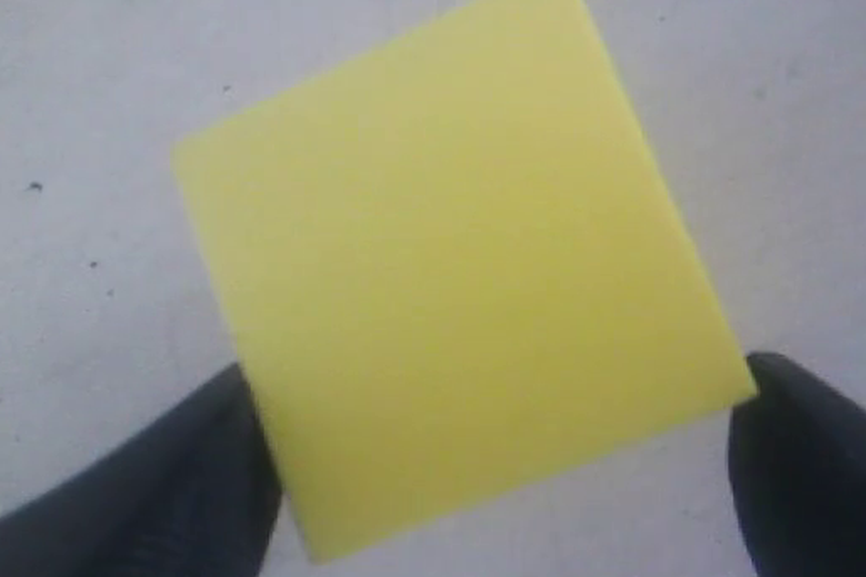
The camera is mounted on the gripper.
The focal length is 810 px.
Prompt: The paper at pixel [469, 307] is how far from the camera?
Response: around 4.2 inches

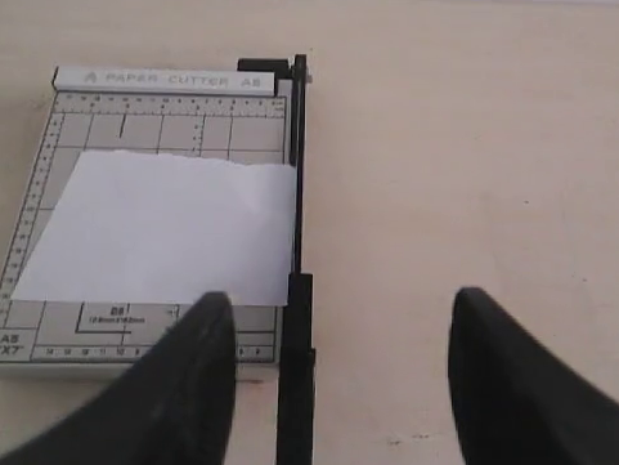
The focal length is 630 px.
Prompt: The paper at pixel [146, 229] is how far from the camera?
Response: around 16.6 inches

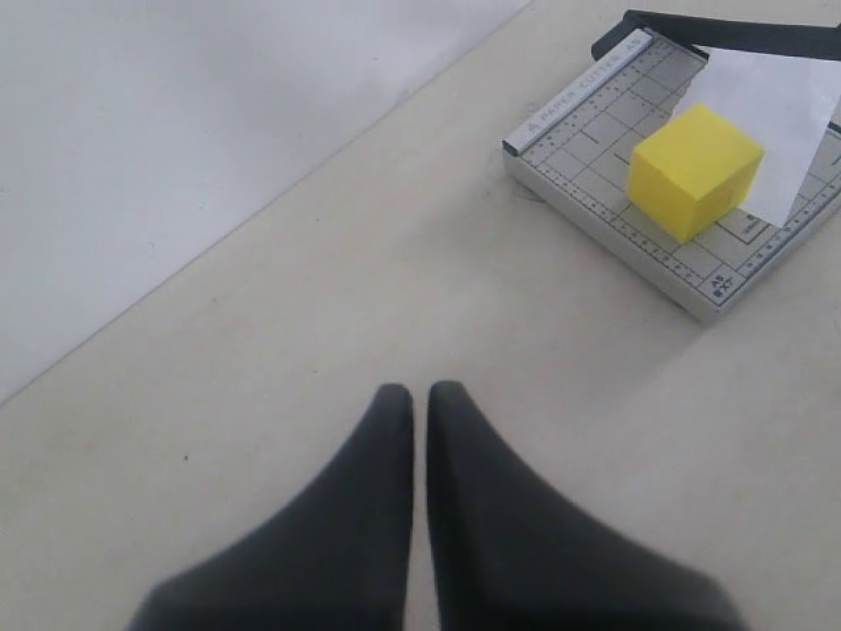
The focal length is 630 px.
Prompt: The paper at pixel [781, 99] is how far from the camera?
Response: around 20.3 inches

